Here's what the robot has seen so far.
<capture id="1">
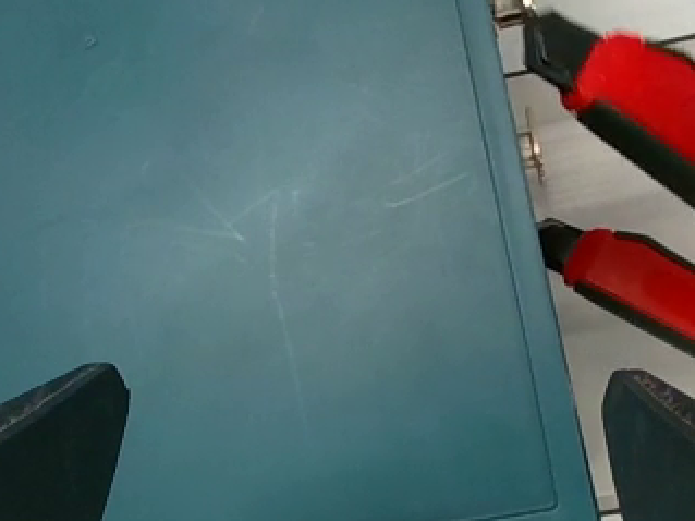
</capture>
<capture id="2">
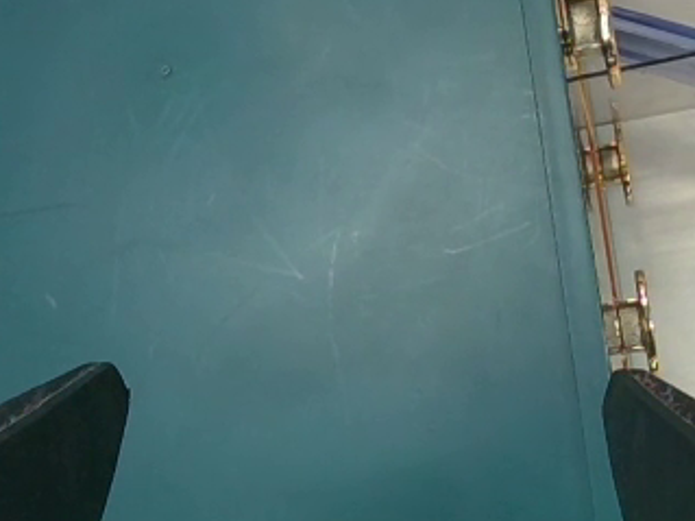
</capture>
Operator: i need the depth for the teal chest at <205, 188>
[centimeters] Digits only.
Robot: 24.5
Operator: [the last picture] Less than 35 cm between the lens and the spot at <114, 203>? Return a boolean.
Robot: true
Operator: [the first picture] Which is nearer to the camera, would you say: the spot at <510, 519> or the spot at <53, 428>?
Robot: spot at <53, 428>
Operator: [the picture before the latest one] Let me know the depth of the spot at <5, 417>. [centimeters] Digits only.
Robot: 11.6
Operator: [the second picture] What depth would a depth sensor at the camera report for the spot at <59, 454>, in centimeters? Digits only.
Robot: 12.5
